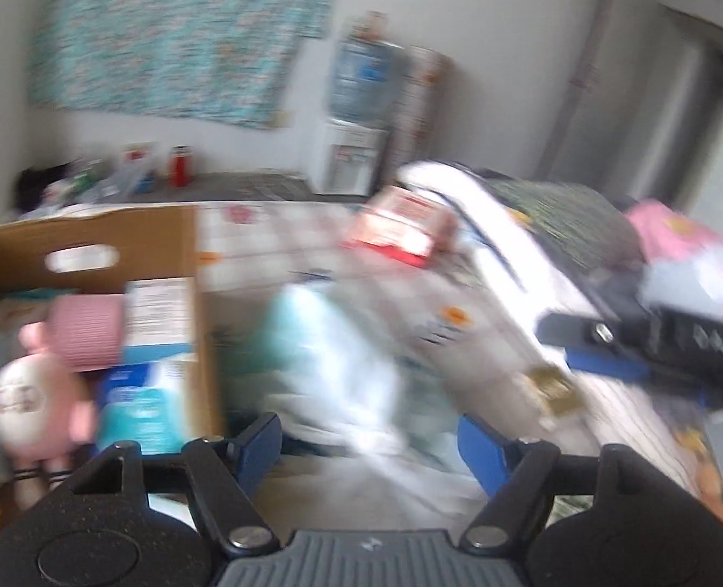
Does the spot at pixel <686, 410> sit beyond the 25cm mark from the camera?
yes
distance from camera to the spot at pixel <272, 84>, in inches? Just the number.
66.5
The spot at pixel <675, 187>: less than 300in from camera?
yes
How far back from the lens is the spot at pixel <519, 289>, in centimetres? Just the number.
53.8
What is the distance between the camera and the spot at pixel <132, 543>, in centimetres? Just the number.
5.1
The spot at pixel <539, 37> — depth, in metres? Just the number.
1.854
